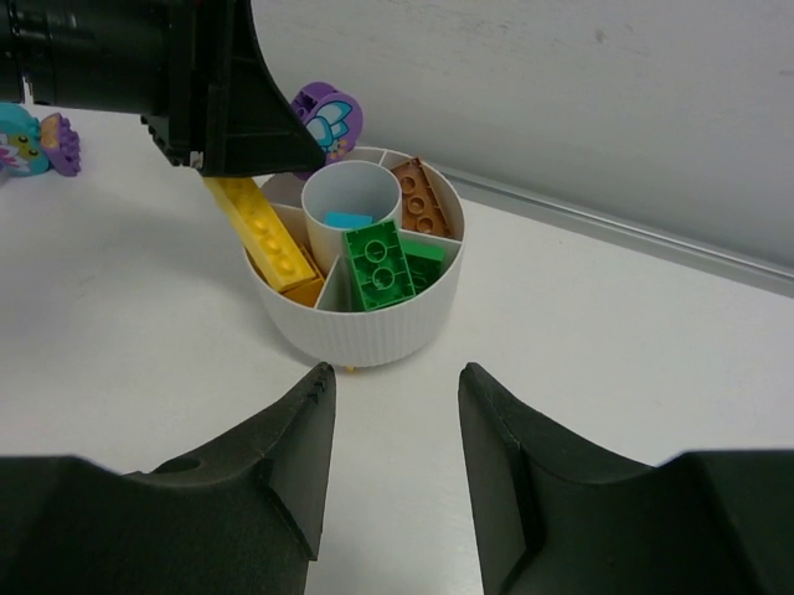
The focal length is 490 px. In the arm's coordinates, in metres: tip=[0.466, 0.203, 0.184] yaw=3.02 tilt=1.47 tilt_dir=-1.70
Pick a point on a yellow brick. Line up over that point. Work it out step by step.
Yellow brick: pixel (267, 236)
Where the gripper would land: (399, 520)
Error right in the image ~ -0.083 m
Error up in the image ~ 0.150 m
Image right, in the arm's axes = (cos(yaw), sin(yaw)) = (cos(3.02), sin(3.02)) = (-0.993, 0.121)
Image up, in the arm's axes = (-sin(yaw), cos(yaw)) = (-0.121, -0.993)
Move = error right * image right + error up * image up = -0.083 * (-0.993, 0.121) + 0.150 * (-0.121, -0.993) = (0.064, -0.159) m
New position = tip + move = (0.466, 0.203) + (0.064, -0.159) = (0.530, 0.044) m
Length of the move = sqrt(0.064**2 + (-0.159)**2) = 0.171 m
Lined up already (within 0.02 m)? 0.171 >= 0.02, so no
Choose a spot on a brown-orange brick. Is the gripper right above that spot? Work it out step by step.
Brown-orange brick: pixel (423, 198)
Where the gripper would land: (399, 520)
Error right in the image ~ 0.020 m
Error up in the image ~ 0.202 m
Image right, in the arm's axes = (cos(yaw), sin(yaw)) = (cos(3.02), sin(3.02)) = (-0.993, 0.121)
Image up, in the arm's axes = (-sin(yaw), cos(yaw)) = (-0.121, -0.993)
Move = error right * image right + error up * image up = 0.020 * (-0.993, 0.121) + 0.202 * (-0.121, -0.993) = (-0.044, -0.198) m
New position = tip + move = (0.466, 0.203) + (-0.044, -0.198) = (0.422, 0.005) m
Length of the move = sqrt((-0.044)**2 + (-0.198)**2) = 0.203 m
Lined up (within 0.02 m)? 0.203 >= 0.02, so no
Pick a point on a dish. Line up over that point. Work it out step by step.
Dish: pixel (372, 326)
Where the gripper would land: (399, 520)
Error right in the image ~ -0.015 m
Error up in the image ~ 0.093 m
Image right, in the arm's axes = (cos(yaw), sin(yaw)) = (cos(3.02), sin(3.02)) = (-0.993, 0.121)
Image up, in the arm's axes = (-sin(yaw), cos(yaw)) = (-0.121, -0.993)
Move = error right * image right + error up * image up = -0.015 * (-0.993, 0.121) + 0.093 * (-0.121, -0.993) = (0.004, -0.094) m
New position = tip + move = (0.466, 0.203) + (0.004, -0.094) = (0.470, 0.109) m
Length of the move = sqrt(0.004**2 + (-0.094)**2) = 0.094 m
Lined up already (within 0.02 m)? 0.094 >= 0.02, so no
